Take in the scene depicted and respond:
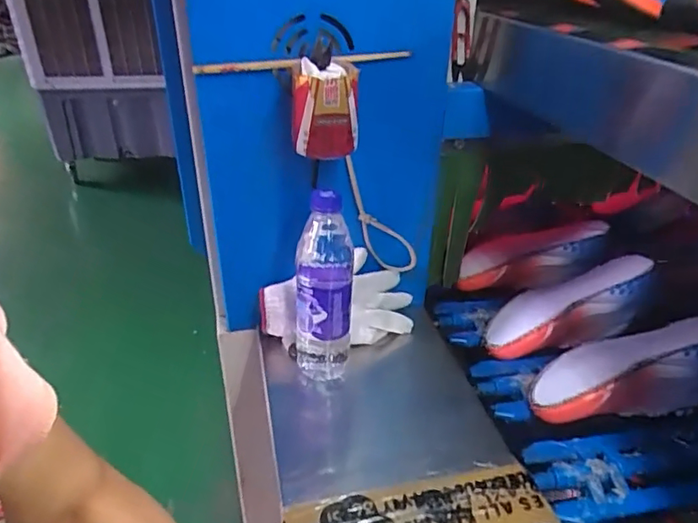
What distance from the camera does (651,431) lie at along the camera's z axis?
616mm

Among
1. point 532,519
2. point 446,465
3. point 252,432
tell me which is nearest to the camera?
point 532,519

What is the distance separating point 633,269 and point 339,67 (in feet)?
1.55

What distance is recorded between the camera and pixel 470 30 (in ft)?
2.09

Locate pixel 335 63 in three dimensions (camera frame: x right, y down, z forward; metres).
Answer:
(-0.014, -0.206, 0.566)

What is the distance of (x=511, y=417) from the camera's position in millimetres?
649

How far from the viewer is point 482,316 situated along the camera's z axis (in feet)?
2.62

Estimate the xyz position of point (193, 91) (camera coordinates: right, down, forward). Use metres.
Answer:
(-0.167, -0.183, 0.586)

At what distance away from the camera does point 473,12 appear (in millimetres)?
620

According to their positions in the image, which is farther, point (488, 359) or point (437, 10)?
point (488, 359)

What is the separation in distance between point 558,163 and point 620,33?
0.18 metres

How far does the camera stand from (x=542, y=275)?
82.5 centimetres

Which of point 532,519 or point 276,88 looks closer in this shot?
point 532,519

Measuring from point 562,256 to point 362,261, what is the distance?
0.34m

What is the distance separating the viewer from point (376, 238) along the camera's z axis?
0.70m

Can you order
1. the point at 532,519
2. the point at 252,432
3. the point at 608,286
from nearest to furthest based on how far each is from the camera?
the point at 532,519
the point at 608,286
the point at 252,432

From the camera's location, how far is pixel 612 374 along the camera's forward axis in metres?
0.62

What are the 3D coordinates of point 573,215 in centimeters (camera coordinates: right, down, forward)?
(38.8, -7.9, 93.9)

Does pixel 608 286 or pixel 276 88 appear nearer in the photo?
pixel 276 88

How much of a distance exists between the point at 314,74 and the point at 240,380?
0.43 meters

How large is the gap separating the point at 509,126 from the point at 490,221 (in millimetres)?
309

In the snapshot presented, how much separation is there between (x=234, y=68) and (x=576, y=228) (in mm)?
573

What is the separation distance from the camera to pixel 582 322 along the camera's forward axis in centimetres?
71.9
